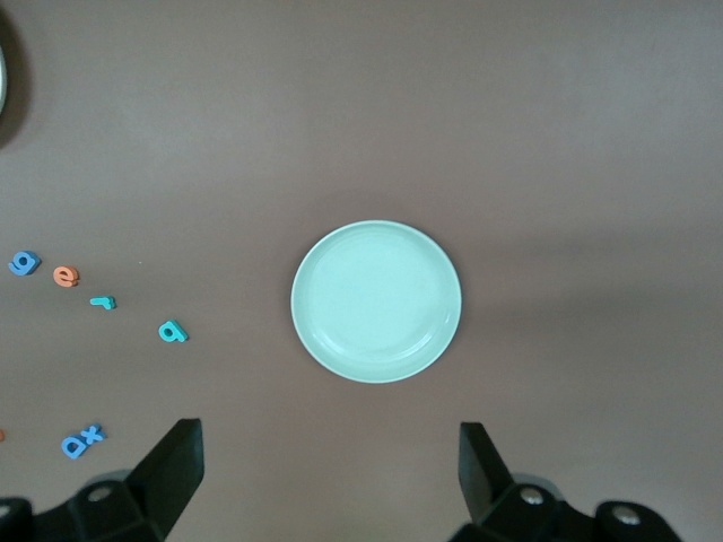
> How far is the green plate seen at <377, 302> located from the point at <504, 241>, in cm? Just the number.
16.5
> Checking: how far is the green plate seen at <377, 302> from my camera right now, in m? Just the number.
0.530
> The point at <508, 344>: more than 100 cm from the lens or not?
nope
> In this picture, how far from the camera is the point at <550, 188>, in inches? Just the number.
19.4
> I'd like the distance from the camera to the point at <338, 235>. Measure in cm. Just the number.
49.8
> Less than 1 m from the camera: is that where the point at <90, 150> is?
yep
